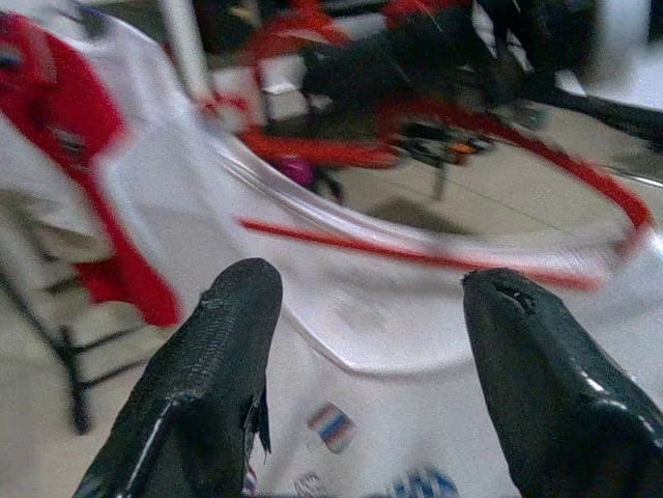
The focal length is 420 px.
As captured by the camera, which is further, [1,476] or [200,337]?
[1,476]

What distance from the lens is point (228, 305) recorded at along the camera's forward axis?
0.076 m

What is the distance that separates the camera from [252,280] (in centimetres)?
8.8

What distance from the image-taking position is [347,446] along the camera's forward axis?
310 mm

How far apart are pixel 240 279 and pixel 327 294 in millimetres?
196

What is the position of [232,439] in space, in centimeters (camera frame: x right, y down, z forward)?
(-1.6, 3.0, 6.6)

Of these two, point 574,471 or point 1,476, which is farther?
point 1,476

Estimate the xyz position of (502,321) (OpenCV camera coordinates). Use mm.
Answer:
(31, 14, 80)

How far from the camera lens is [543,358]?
0.066 m

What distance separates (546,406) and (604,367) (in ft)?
0.034

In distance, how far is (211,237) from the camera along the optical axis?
28.8 cm

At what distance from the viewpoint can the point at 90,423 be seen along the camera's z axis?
3.025 ft

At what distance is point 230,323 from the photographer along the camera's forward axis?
0.236 ft

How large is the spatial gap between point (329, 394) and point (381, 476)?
0.227 ft

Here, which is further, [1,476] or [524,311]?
[1,476]

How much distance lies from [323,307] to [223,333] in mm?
218

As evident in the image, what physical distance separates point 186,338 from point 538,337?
0.057 metres

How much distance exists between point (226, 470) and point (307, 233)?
0.203 meters

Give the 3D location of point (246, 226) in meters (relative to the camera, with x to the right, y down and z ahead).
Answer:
(-0.060, -0.014, 0.277)

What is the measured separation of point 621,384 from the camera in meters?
0.061

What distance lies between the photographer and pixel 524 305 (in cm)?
7.8
